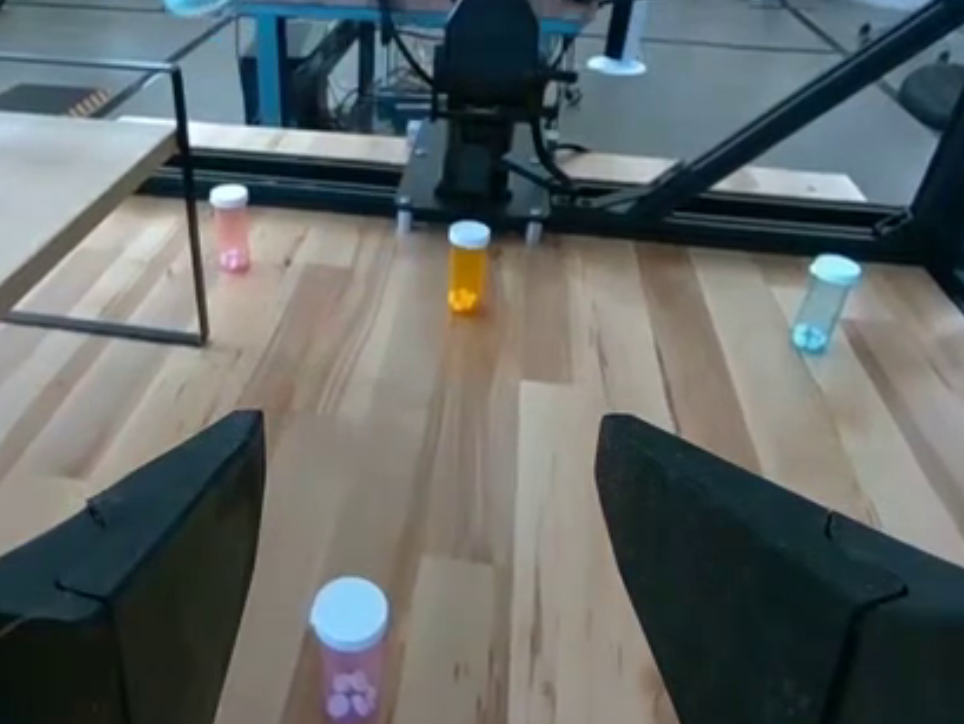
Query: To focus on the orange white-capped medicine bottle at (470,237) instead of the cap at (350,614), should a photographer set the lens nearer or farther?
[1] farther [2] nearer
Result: 1
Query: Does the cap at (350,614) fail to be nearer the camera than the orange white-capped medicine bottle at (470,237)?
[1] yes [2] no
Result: 2
